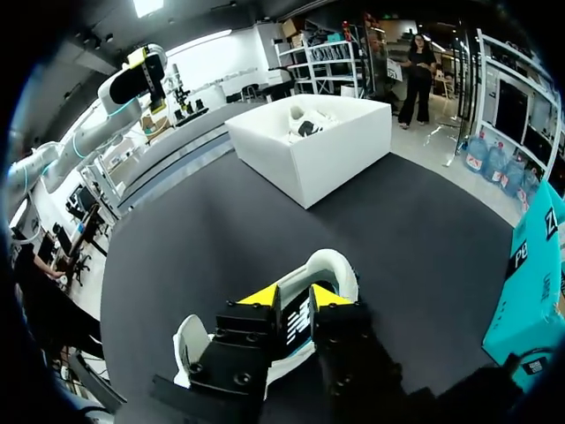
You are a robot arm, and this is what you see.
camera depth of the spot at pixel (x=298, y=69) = 349.6 centimeters
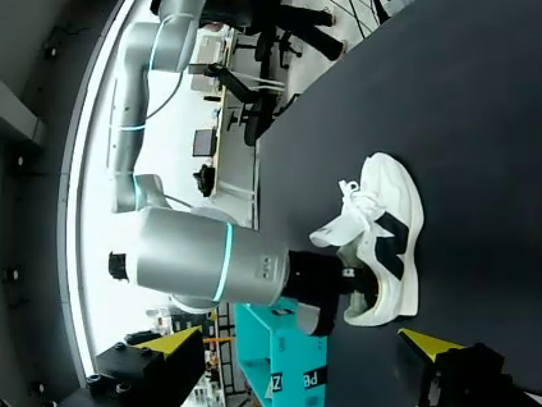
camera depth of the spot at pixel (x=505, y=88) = 23.6 centimeters
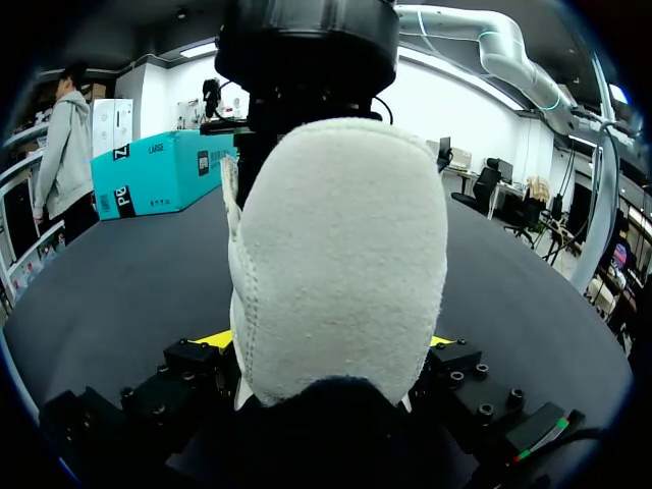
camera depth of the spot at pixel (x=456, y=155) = 297.6 centimeters
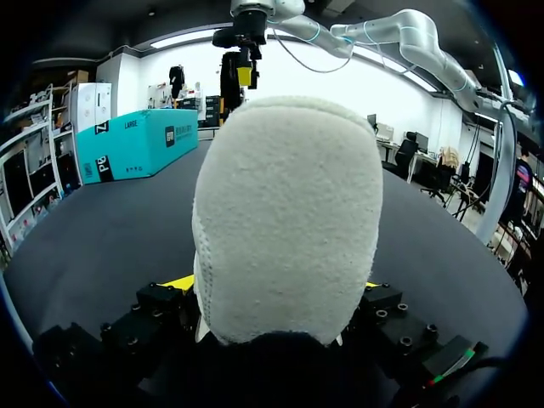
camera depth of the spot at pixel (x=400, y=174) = 243.4 centimeters
